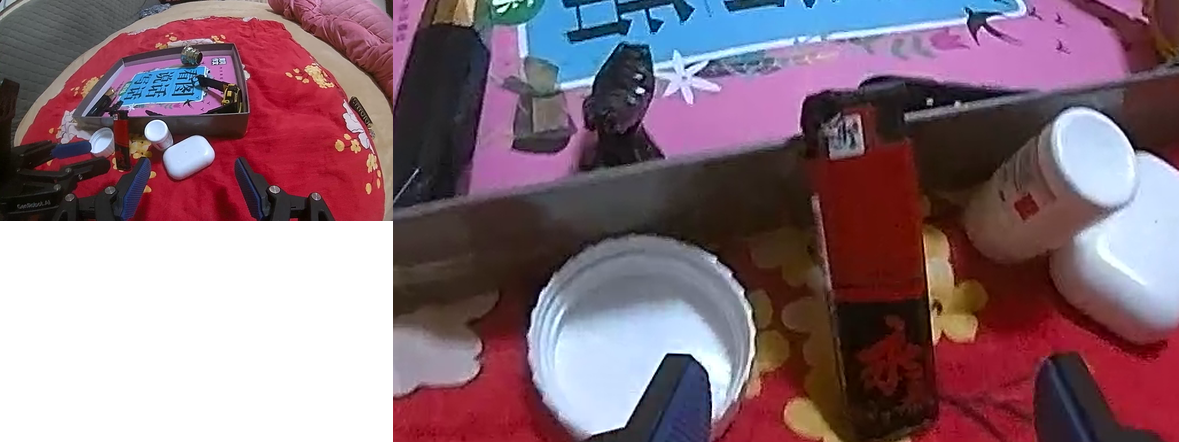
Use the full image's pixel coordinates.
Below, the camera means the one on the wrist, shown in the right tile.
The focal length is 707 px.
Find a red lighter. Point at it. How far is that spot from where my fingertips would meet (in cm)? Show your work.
Where the fingertips would meet: at (876, 370), depth ≈ 13.1 cm
Red lighter: at (873, 290), depth ≈ 14.7 cm
Forward = object depth - fingertip depth = 14.7 - 13.1 = 1.6 cm
Right of the fingertips ≈ -0.1 cm
Down from the fingertips ≈ -1.3 cm
Distance = √(forward² + right² + down²) = √(1.6² + (-0.1)² + (-1.3)²) = 2.1 cm
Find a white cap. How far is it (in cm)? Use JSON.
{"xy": [638, 331], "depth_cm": 14.9}
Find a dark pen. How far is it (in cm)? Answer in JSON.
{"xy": [437, 95], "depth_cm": 14.8}
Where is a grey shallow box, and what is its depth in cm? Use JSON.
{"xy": [770, 176], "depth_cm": 15.6}
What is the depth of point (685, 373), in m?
0.11
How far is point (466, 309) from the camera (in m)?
0.15
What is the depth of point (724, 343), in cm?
15.2
